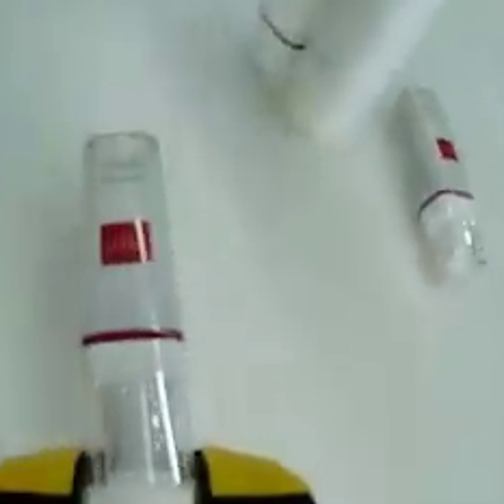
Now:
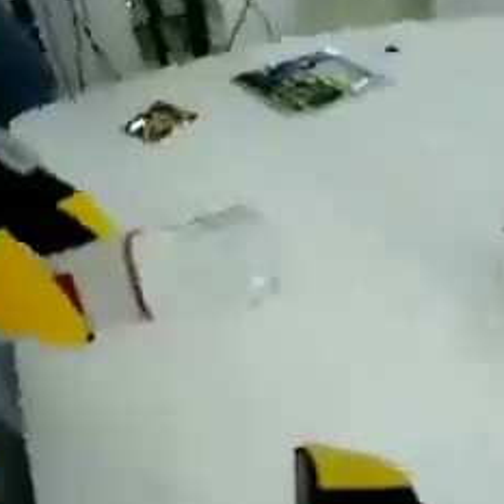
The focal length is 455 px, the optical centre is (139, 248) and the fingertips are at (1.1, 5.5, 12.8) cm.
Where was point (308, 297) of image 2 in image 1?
[30, 66]
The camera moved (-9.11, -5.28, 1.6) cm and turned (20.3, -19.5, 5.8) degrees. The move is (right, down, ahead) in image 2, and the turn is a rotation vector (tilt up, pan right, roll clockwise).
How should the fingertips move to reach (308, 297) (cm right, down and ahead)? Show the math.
Same point in image 1: (30, 66)
Lens distortion: too large to triangulate
Depth by eye ~ 26.9 cm
Right of the camera ~ 10.5 cm
Down from the camera ~ 3.1 cm
Offset = (right, down, depth) - fingertips = (10.5, 3.1, 26.9) - (1.1, 5.5, 12.8) = (9.4, -2.4, 14.1) cm
Between the fingers? no
